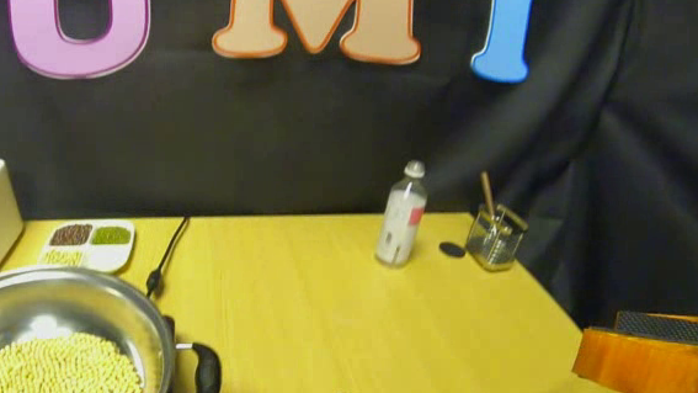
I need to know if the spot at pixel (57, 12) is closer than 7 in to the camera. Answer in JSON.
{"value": false}
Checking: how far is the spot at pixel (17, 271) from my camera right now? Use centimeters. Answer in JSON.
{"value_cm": 29.9}
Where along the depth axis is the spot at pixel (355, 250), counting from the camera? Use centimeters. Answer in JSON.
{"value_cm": 67.7}
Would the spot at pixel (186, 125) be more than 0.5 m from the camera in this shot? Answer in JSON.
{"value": true}
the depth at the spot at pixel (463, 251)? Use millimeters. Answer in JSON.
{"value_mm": 730}
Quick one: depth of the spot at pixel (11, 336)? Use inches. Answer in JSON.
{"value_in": 11.2}
